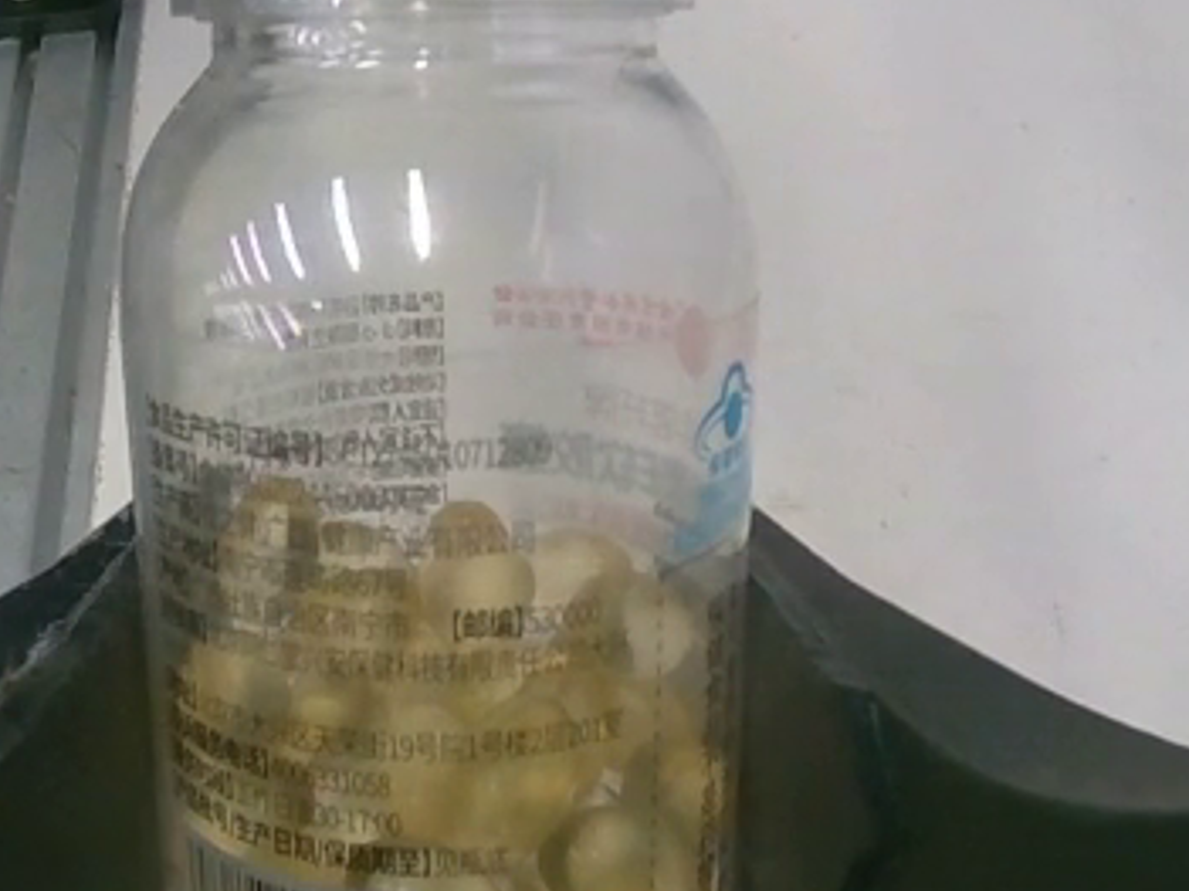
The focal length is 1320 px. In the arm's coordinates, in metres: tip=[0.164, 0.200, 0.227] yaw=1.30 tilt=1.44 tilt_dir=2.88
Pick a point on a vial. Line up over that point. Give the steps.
Vial: pixel (438, 374)
Going straight down, the gripper lands at: (449, 504)
Offset right in the image ≈ 0.005 m
Offset up in the image ≈ -0.018 m (measured parallel to the ground, though from here the point appears above the landing spot)
Image right, in the arm's axes = (cos(yaw), sin(yaw)) = (cos(1.30), sin(1.30)) = (0.267, 0.964)
Image up, in the arm's axes = (-sin(yaw), cos(yaw)) = (-0.964, 0.267)
Move = offset right × image right + offset up × image up = 0.005 × (0.267, 0.964) + (-0.018) × (-0.964, 0.267) = (0.019, 0.000) m
Target = tip + move = (0.164, 0.200) + (0.019, 0.000) = (0.183, 0.200) m
Length of the move = √(0.019² + 0.000²) = 0.019 m
Lined up before the move (within 0.02 m)? 0.019 < 0.02, so yes
